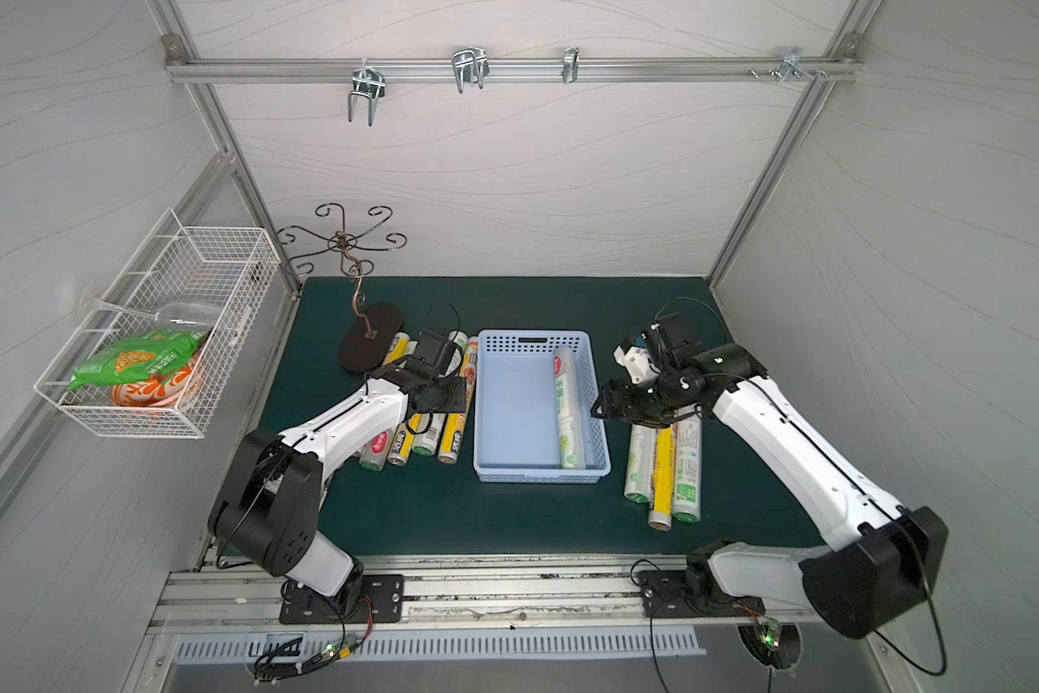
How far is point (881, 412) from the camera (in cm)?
74.8
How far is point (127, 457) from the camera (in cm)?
68.5
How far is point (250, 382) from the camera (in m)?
1.070
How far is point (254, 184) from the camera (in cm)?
101.0
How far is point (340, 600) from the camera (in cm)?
64.9
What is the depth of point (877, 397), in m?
0.758
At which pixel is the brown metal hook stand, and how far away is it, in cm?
(344, 244), 85.8 cm
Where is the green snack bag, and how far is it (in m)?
(162, 352), 0.561 m
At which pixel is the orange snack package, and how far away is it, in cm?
(161, 389), 63.5 cm
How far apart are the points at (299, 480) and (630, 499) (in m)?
0.640
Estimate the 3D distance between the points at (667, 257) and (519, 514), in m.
0.788
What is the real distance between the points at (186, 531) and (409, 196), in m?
0.820
